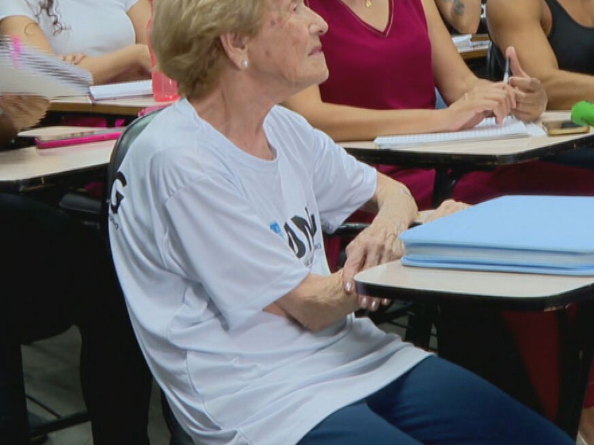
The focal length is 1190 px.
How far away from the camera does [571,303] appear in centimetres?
137

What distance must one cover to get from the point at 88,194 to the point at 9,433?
87cm

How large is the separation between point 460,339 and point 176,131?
2.71 ft

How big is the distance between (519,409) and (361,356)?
234mm

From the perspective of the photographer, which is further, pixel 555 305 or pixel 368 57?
pixel 368 57

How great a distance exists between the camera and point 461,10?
4.63 metres

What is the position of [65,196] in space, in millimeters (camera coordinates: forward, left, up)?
(2798, 544, 63)

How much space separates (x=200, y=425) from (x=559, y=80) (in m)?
1.65

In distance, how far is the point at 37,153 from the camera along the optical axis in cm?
245

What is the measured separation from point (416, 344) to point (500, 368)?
0.21m

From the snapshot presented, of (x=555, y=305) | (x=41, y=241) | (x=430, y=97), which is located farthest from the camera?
(x=430, y=97)

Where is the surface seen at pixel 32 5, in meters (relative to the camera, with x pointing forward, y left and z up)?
(3.57, 0.80, 0.66)

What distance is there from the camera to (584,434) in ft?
8.13

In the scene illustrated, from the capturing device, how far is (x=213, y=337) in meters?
1.59

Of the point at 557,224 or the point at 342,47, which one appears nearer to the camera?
the point at 557,224

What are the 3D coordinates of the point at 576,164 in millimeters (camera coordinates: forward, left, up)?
(2924, -692, 144)

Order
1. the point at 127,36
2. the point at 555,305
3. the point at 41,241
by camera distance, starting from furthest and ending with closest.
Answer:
the point at 127,36, the point at 41,241, the point at 555,305

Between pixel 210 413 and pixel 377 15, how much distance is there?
141cm

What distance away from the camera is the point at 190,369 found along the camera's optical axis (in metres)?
1.58

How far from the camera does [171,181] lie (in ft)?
5.14

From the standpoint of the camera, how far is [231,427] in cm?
156

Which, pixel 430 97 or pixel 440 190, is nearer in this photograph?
pixel 440 190

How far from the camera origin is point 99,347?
2.29 m
